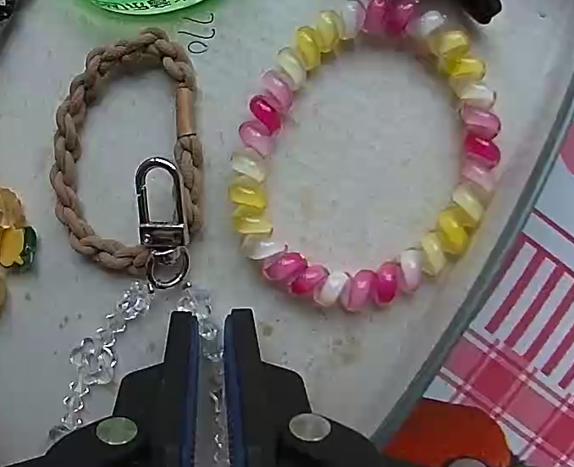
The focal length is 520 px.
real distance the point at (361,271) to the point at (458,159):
3.6 cm.
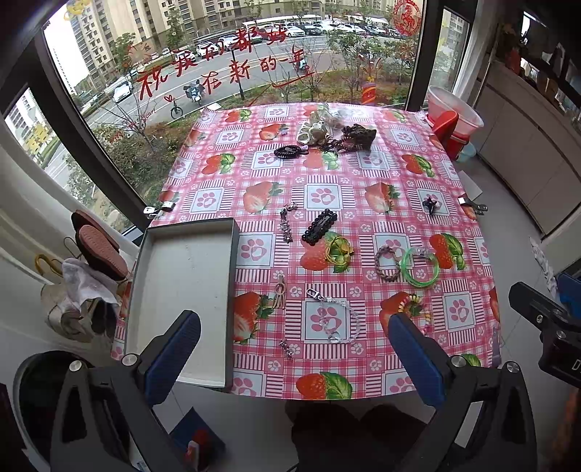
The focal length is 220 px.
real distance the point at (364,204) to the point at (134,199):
91.1 cm.
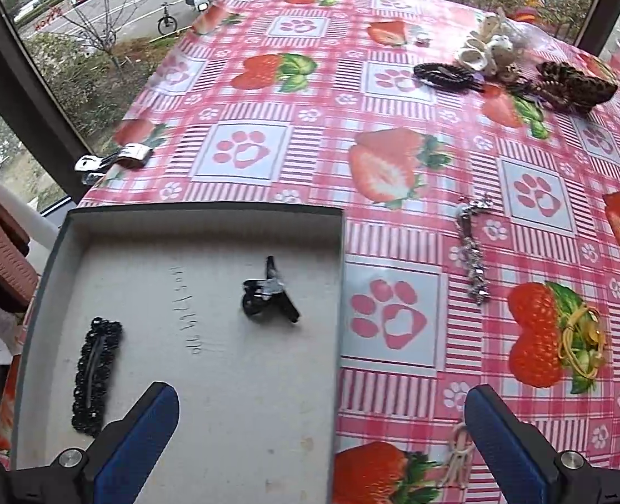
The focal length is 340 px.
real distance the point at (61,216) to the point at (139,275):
76.4 cm.
